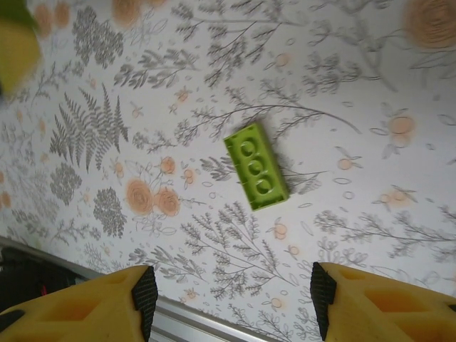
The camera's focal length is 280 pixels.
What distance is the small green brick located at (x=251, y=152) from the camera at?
22.3 centimetres

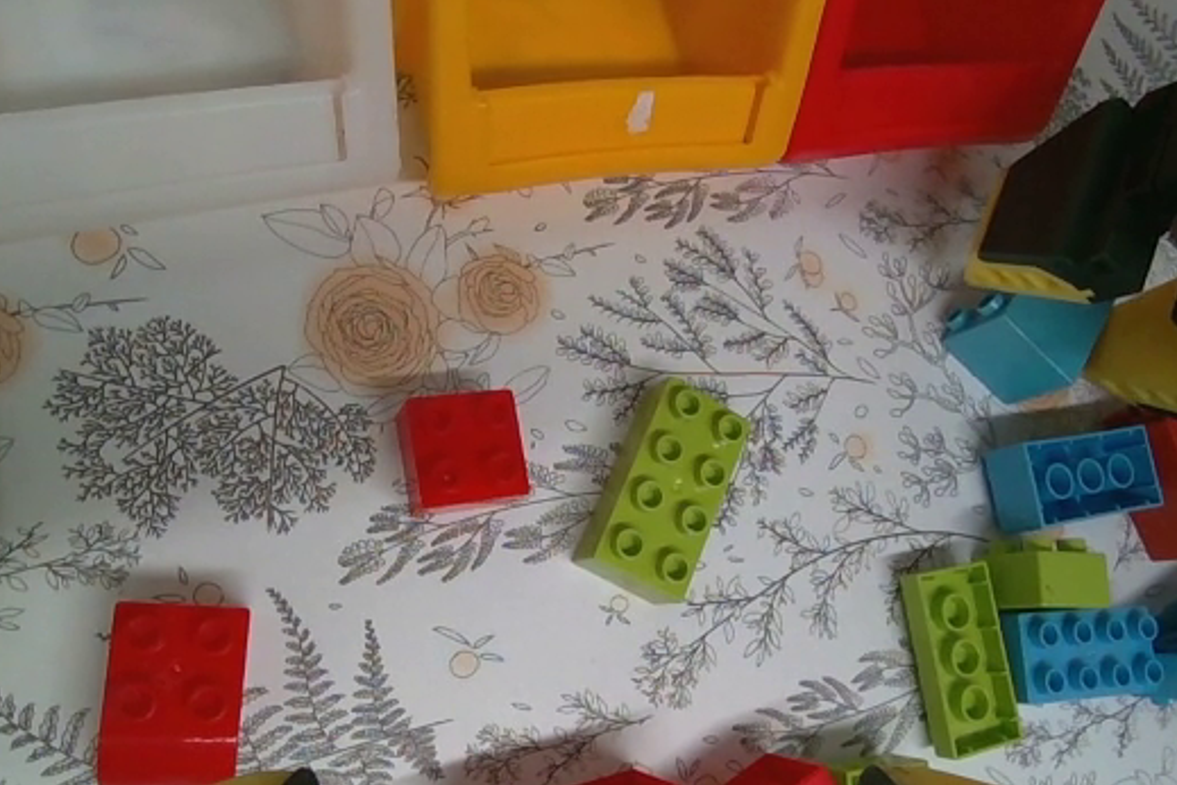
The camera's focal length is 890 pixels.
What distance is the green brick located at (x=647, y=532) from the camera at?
26.4 centimetres

